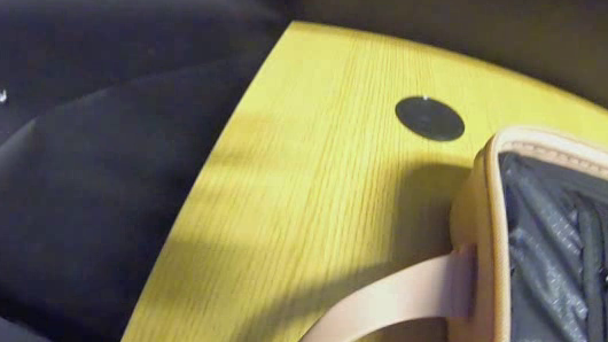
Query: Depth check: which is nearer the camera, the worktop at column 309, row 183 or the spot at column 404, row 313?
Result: The spot at column 404, row 313.
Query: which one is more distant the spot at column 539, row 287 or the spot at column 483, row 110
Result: The spot at column 483, row 110.
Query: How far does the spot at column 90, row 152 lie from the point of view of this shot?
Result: Around 289 mm.
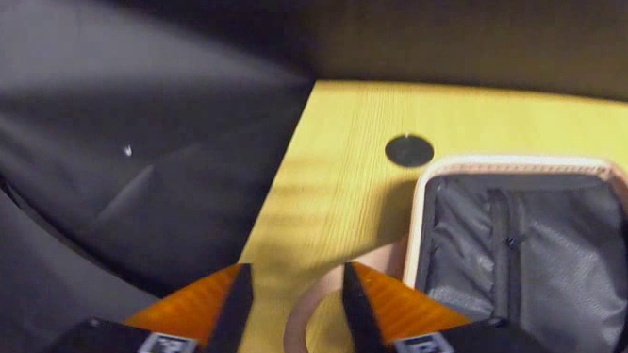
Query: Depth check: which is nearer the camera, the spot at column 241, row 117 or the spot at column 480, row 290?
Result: The spot at column 480, row 290.
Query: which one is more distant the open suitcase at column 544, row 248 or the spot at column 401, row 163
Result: The spot at column 401, row 163.
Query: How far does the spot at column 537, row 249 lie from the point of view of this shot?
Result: Around 172 mm.
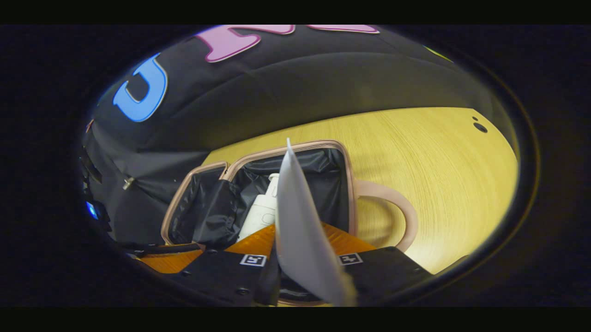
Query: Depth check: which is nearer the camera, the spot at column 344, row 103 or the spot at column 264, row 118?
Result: The spot at column 344, row 103.
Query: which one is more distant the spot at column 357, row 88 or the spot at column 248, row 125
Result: The spot at column 248, row 125.
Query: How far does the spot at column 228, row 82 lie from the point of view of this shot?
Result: Around 213 mm.
